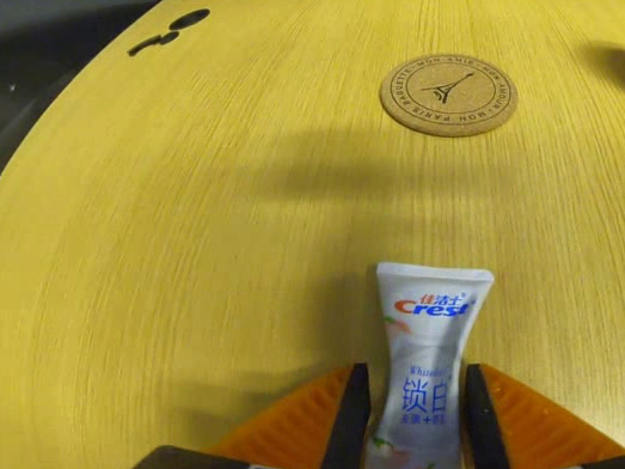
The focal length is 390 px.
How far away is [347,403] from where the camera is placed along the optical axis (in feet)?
0.384

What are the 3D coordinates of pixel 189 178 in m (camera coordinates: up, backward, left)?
(0.038, -0.232, 0.080)

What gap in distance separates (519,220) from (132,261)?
0.214 metres

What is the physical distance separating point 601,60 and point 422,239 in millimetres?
241

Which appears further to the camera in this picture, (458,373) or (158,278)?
(158,278)

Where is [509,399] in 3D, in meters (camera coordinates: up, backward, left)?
(-0.065, -0.105, -0.062)

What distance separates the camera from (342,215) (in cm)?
19.1

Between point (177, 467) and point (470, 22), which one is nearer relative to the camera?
point (177, 467)

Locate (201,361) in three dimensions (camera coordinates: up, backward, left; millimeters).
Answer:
(-67, -169, 56)

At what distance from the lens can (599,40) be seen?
0.742 ft

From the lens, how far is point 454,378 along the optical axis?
12.5 centimetres

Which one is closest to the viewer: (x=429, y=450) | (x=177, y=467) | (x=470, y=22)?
(x=177, y=467)

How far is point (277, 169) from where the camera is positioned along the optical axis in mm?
219

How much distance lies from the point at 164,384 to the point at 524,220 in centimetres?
20.0

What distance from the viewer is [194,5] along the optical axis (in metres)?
0.419

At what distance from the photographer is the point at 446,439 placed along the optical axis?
11.0cm

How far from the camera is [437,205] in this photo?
18.1cm

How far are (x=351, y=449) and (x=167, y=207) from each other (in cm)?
18.4

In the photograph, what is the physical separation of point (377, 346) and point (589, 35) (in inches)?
13.57

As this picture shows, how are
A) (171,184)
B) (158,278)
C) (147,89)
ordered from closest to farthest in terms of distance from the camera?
1. (158,278)
2. (171,184)
3. (147,89)

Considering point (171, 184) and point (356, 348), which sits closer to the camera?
point (356, 348)

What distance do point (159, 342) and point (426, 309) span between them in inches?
5.22

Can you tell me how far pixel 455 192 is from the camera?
0.600ft
